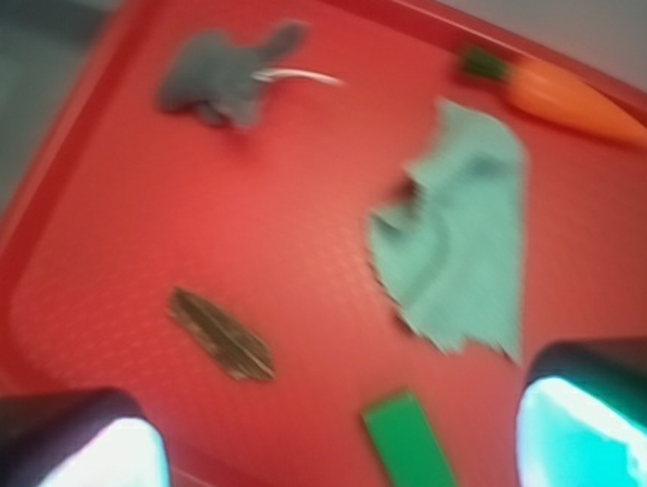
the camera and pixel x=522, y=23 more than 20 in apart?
no
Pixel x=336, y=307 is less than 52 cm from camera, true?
yes
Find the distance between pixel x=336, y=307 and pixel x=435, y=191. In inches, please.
3.2 in
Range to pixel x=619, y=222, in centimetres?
27.9 cm
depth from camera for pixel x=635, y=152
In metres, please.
0.286 m
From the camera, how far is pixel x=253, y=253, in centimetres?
27.7 cm
